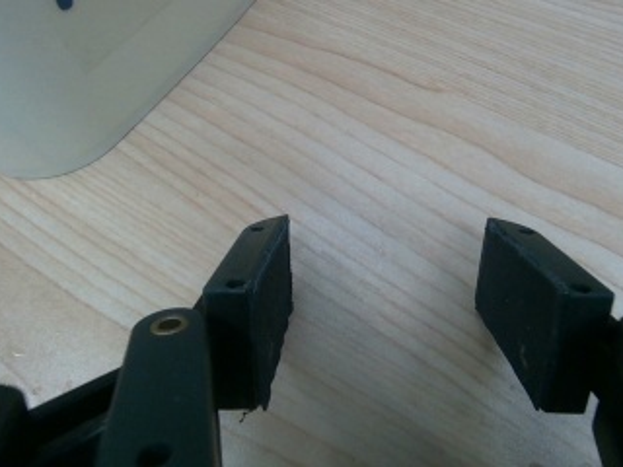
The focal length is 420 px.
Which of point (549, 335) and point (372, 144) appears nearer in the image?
point (549, 335)

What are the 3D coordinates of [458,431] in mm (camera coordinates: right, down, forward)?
(33, 44, 92)

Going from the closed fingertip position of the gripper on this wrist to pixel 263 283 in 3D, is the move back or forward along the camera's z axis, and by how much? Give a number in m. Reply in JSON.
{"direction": "back", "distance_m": 0.038}

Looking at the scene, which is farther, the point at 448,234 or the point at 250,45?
the point at 250,45

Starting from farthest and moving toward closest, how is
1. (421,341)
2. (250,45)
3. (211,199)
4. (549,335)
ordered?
1. (250,45)
2. (211,199)
3. (421,341)
4. (549,335)

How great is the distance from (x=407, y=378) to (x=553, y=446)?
0.113 ft

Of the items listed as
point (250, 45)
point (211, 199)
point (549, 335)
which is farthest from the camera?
point (250, 45)

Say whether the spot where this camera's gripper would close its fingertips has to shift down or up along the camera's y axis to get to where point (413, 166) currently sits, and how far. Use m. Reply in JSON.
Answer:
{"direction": "up", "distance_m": 0.027}

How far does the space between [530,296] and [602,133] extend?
9.1 cm

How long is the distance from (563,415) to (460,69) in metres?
0.114

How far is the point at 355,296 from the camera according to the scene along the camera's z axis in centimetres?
10.9

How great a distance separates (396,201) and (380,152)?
0.060ft

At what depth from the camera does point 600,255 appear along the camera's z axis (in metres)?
0.109

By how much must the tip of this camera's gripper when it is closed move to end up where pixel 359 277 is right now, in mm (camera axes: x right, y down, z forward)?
(-5, 5, 0)

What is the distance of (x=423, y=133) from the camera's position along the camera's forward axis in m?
0.133

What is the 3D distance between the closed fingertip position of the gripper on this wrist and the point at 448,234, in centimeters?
2.2

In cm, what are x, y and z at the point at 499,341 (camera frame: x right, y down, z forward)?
(3.8, 2.2, 8.3)

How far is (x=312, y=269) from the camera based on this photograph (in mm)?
113

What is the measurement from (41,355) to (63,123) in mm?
62

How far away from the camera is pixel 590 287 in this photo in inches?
2.48

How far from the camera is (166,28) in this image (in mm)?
136

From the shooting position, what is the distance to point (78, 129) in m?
0.126

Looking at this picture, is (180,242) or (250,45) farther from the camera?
(250,45)

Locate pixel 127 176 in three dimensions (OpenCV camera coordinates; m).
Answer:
(-0.056, -0.017, 0.133)

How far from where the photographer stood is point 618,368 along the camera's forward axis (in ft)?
0.190

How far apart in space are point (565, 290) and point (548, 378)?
0.61 inches

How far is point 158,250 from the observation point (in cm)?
12.0
